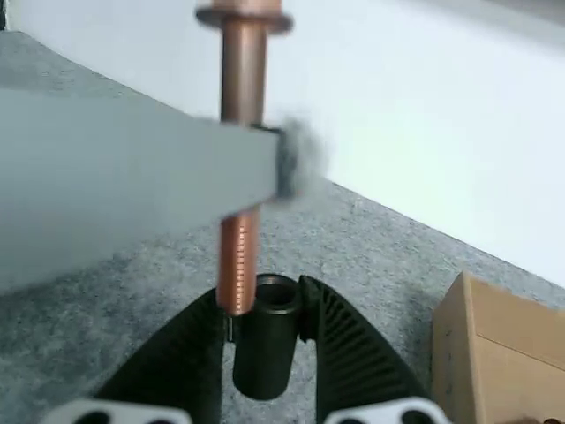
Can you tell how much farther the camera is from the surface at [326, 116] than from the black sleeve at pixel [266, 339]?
0.339 m
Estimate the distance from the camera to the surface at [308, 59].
0.440 m
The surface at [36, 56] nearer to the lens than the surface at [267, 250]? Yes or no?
no
